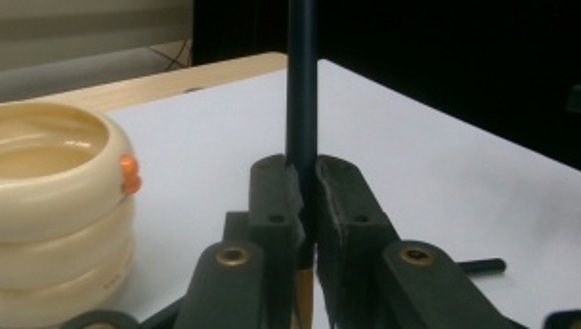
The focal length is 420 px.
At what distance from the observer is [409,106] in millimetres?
611

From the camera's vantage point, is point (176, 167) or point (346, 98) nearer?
point (176, 167)

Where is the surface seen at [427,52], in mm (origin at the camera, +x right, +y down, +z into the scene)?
(368, -304, 1150)

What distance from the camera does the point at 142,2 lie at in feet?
5.479

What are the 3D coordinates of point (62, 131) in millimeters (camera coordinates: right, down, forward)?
(-139, -20, 241)

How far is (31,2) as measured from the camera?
1316 mm

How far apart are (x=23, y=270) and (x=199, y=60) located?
142.0 centimetres

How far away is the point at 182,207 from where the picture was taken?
0.330 m

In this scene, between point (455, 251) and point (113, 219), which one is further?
point (455, 251)

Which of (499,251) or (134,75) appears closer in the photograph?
(499,251)

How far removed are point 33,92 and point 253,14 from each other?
921mm

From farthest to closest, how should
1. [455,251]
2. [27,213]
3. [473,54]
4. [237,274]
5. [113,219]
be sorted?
1. [473,54]
2. [455,251]
3. [113,219]
4. [27,213]
5. [237,274]

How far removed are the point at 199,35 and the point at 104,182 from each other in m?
1.375

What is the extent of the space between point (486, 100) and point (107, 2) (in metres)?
1.369

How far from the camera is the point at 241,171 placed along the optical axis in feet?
1.275

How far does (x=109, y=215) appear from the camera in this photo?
0.214 m

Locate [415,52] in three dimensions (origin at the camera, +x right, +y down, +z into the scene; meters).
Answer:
(0.344, -0.310, 1.172)

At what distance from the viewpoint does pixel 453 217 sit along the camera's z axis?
400 millimetres

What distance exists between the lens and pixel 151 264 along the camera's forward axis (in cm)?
27.4

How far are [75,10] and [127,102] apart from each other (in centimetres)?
122.1

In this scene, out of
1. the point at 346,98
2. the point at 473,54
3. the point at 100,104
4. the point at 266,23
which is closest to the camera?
the point at 100,104

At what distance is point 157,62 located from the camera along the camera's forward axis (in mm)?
2065

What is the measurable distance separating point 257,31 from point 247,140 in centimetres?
125.6
